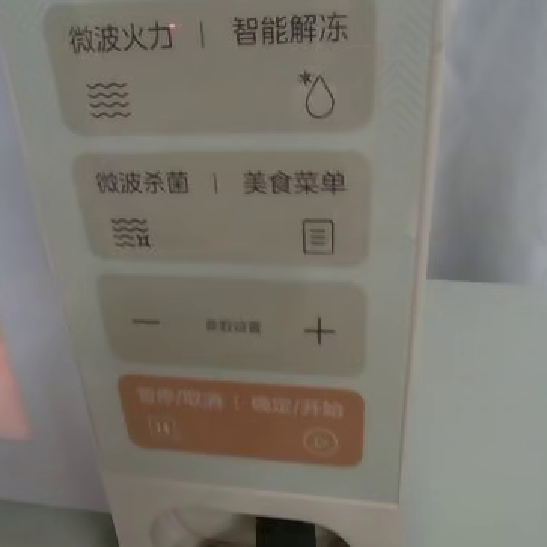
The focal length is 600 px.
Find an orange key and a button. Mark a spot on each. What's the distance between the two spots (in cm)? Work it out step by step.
Orange key: pixel (240, 418), depth ≈ 14.3 cm
Button: pixel (204, 535), depth ≈ 16.8 cm
Gap in the image plane ≈ 4.0 cm
Depth gap = 16.8 − 14.3 = 2.5 cm
Distance = √(gap in the image plane² + depth gap²) = √(4.0² + 2.5²) = 4.7 cm
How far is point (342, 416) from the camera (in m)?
0.137
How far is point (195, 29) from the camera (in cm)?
10.2
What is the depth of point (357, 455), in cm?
14.2
